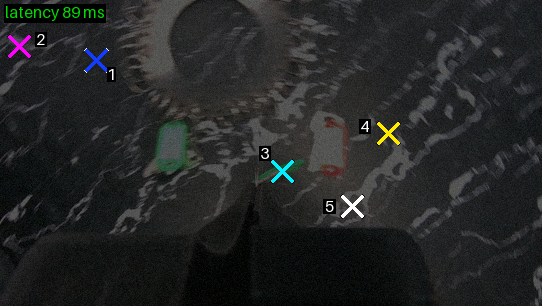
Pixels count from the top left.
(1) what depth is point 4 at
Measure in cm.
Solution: 24.0
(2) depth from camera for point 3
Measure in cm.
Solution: 24.2
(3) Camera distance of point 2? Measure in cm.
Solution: 25.7
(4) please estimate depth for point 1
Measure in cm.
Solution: 25.3
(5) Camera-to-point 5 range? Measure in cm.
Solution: 23.8
